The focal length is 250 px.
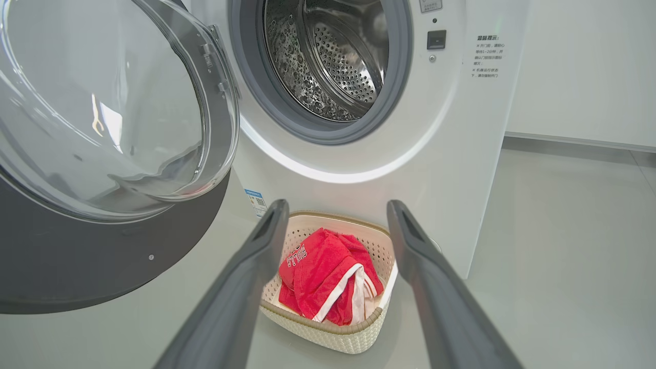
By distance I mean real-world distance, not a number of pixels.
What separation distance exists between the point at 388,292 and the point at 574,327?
36.7 centimetres

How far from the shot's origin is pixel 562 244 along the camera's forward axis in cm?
56.8

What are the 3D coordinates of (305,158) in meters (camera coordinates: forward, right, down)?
(0.528, -0.046, -0.097)

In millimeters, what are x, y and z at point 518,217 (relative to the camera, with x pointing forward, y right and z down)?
(661, 517, 36)

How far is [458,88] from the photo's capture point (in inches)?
12.43

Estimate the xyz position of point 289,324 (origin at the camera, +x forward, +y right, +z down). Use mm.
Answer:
(443, -66, 214)

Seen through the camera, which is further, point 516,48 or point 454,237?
point 454,237

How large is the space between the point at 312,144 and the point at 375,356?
0.42 metres

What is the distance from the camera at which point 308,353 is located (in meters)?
0.48

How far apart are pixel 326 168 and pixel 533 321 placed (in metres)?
0.49

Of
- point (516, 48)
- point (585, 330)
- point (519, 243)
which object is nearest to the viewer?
point (516, 48)

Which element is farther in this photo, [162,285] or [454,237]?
[162,285]

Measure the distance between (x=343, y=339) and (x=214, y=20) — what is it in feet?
1.91

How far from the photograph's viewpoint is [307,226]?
586 mm

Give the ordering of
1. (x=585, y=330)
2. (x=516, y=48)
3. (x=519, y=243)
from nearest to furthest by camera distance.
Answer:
1. (x=516, y=48)
2. (x=585, y=330)
3. (x=519, y=243)

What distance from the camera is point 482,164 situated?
1.181 ft

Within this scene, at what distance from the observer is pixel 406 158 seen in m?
0.41

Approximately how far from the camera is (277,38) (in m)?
0.48

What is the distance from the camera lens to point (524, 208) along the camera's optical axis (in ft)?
2.24

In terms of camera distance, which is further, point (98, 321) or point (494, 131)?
point (98, 321)

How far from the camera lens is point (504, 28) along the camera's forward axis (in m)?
0.26

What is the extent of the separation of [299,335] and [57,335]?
2.157ft

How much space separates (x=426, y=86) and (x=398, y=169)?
0.13m
